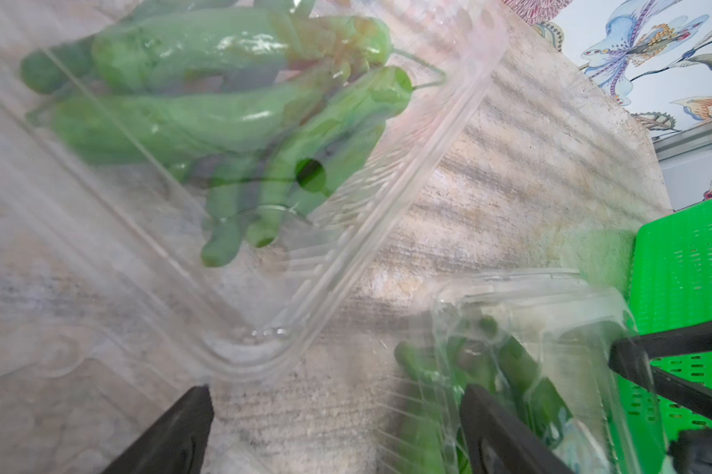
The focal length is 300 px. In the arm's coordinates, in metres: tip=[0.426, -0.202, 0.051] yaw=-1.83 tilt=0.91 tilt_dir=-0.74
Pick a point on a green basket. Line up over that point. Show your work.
Green basket: pixel (674, 298)
Where the gripper would land: (289, 387)
Offset right in the picture ≈ 0.344 m
Offset up in the picture ≈ 0.049 m
Picture right, in the arm's axes = (cos(yaw), sin(yaw)) = (cos(-1.83), sin(-1.83)) = (-0.256, -0.967)
Picture up, in the arm's axes = (-sin(yaw), cos(yaw)) = (0.967, -0.256)
Move = offset right × picture right + offset up × picture up = 0.344 × (-0.256, -0.967) + 0.049 × (0.967, -0.256) = (-0.041, -0.345) m
New position = tip + move = (0.426, -0.202) + (-0.041, -0.345) = (0.385, -0.547) m
Distance to move = √((-0.041)² + (-0.345)²) = 0.347 m
Lined up before the move (within 0.02 m)? 0.347 ≥ 0.02, so no
